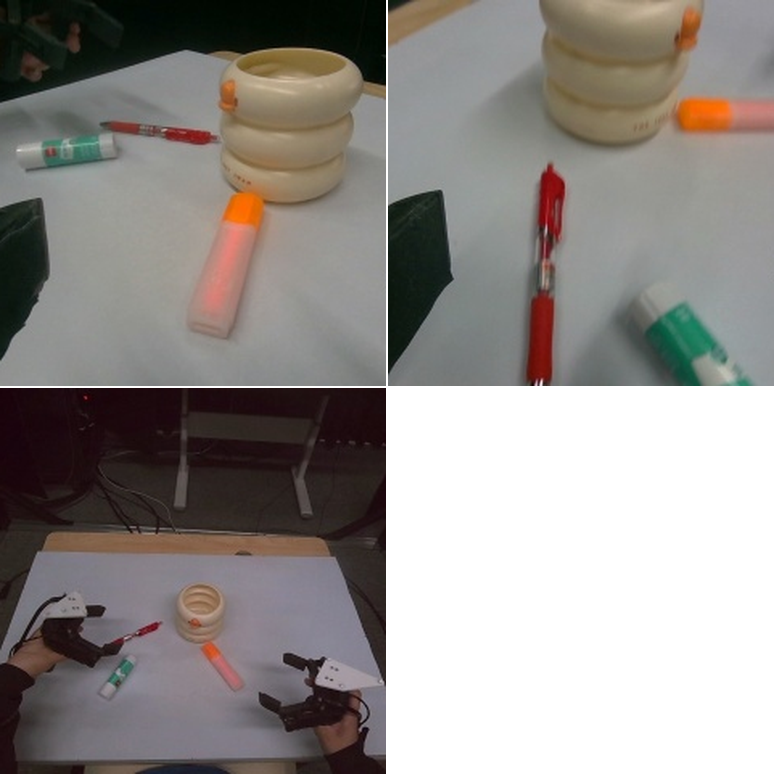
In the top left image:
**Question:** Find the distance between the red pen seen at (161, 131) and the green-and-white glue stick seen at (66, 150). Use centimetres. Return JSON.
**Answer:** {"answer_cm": 10.4}

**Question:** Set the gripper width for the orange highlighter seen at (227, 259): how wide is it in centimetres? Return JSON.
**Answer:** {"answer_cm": 2.6}

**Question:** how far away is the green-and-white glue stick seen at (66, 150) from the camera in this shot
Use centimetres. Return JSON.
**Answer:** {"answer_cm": 34.5}

